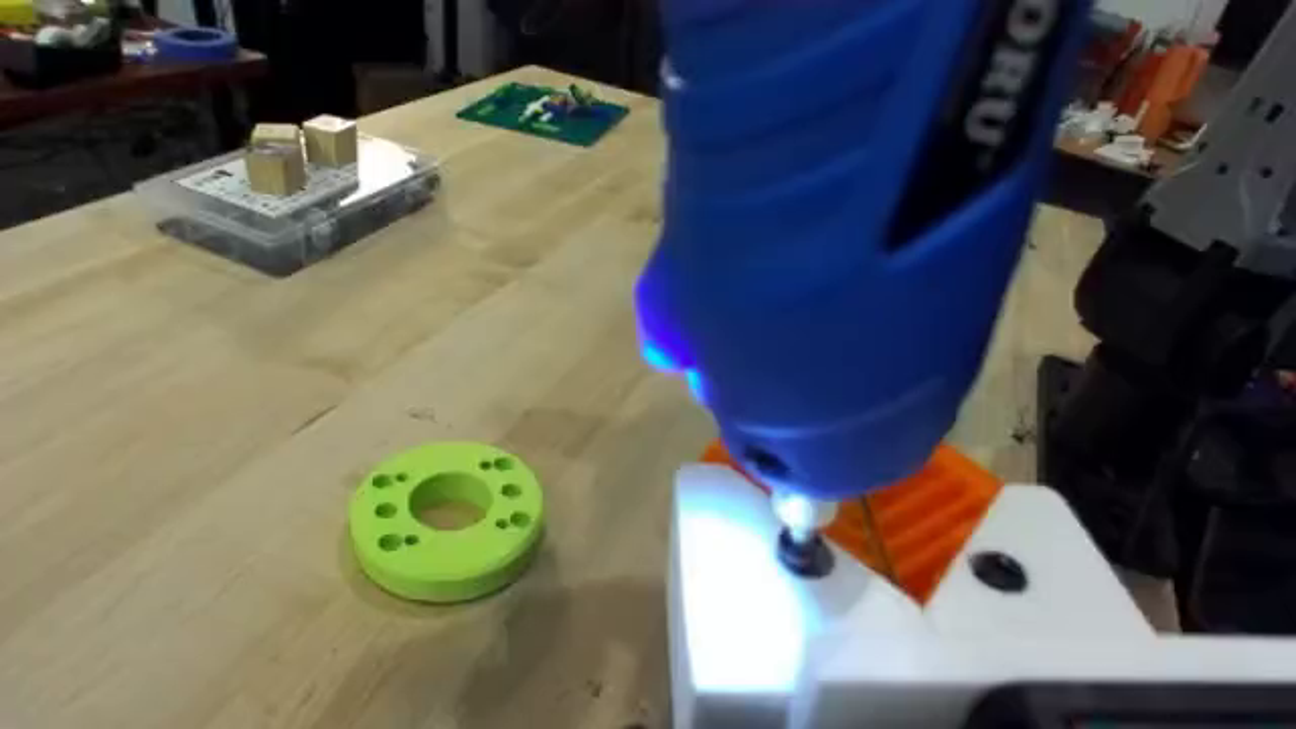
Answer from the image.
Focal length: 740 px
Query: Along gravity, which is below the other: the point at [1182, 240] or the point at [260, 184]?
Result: point at [260, 184]
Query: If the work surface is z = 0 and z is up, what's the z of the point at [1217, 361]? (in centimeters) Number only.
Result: 11.6
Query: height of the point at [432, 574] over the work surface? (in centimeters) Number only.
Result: 1.9
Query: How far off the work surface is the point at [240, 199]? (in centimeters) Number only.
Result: 3.8
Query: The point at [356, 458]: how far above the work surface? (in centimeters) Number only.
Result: 0.0
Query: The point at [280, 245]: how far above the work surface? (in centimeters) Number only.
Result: 1.8
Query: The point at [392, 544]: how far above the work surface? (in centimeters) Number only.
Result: 1.7
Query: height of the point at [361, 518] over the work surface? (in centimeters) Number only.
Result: 2.0
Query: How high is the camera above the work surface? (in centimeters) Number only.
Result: 28.6
